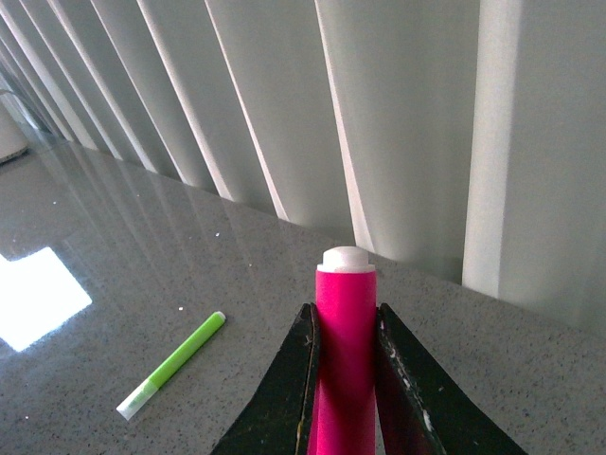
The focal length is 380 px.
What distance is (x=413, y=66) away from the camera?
334mm

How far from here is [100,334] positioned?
47.1 centimetres

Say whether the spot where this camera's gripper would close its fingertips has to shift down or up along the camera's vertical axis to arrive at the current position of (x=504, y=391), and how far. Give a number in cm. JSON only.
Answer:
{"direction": "down", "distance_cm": 10.5}

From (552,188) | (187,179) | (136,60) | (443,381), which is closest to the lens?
(443,381)

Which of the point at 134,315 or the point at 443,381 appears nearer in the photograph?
the point at 443,381

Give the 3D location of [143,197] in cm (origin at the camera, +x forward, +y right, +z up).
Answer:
(77.6, -33.1, 7.1)

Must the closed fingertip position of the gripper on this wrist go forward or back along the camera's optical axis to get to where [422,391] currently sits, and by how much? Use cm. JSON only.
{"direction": "back", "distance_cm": 3.4}

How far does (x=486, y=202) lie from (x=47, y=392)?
19.34 inches

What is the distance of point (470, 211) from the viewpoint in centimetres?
33.7

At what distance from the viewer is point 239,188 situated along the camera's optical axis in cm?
63.9

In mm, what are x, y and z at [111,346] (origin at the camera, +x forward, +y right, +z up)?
(448, -230, -137)

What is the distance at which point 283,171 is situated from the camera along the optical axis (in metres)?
0.50

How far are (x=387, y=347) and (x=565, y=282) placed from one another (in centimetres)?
35.6

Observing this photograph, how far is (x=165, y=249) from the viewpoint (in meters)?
0.59

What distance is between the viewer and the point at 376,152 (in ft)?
1.25

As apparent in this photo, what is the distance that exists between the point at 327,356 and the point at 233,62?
414 mm

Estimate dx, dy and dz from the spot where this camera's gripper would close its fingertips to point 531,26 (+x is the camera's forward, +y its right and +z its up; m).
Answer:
(0.119, 0.126, 0.144)

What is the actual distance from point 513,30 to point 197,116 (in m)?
0.45

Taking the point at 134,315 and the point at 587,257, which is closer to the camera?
the point at 587,257

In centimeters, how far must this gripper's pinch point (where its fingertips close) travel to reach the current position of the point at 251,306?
35.6

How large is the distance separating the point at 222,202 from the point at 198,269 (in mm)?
177

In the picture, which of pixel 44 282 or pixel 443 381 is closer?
pixel 443 381

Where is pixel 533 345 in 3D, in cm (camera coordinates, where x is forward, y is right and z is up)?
(32.5, 20.0, -9.9)

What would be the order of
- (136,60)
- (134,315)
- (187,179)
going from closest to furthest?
(134,315) < (136,60) < (187,179)

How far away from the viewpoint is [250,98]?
449mm

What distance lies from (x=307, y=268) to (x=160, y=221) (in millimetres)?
334

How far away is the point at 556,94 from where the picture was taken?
0.24 m
